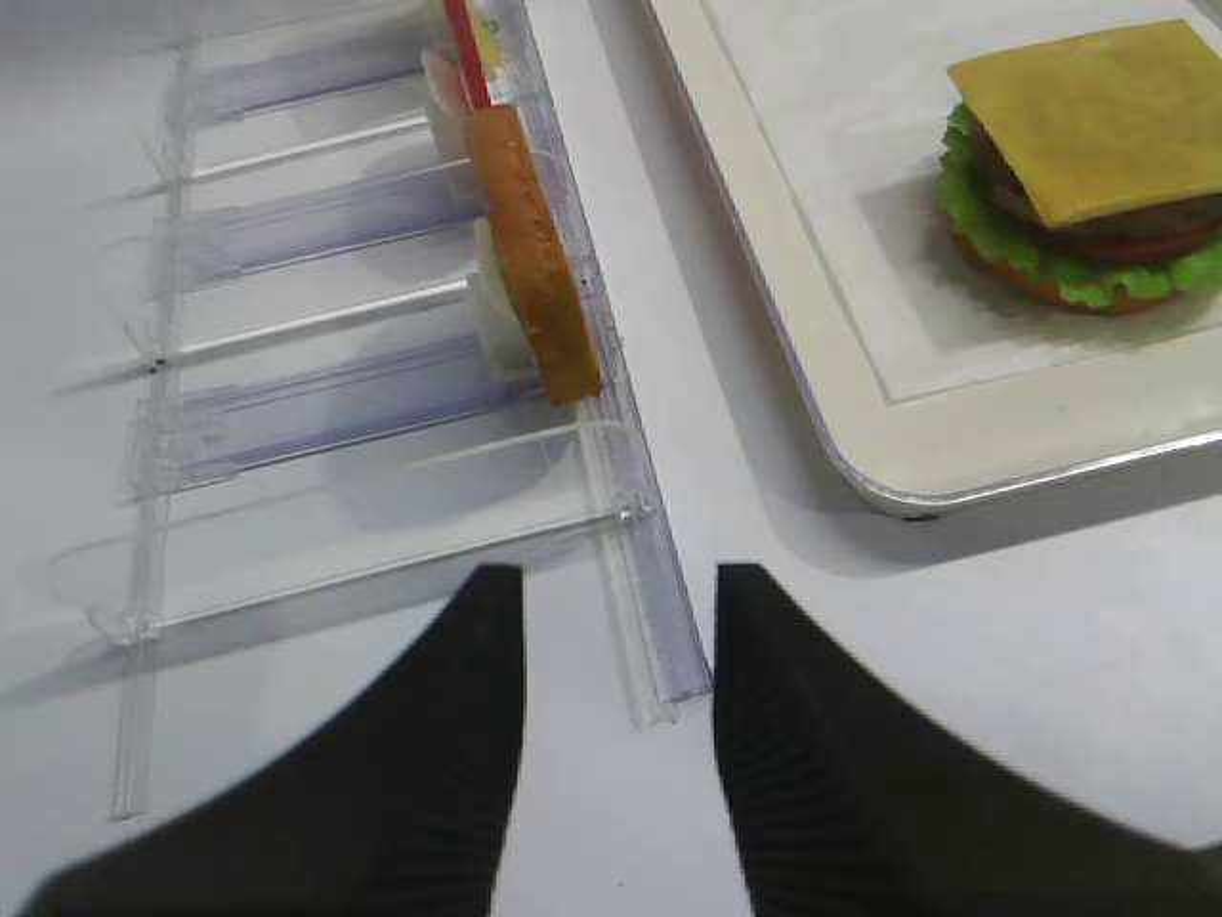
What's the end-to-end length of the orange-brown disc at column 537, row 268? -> Looks like 9.6 cm.
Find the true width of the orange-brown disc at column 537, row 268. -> Just about 2.0 cm.
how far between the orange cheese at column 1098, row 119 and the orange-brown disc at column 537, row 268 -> approx 20.2 cm
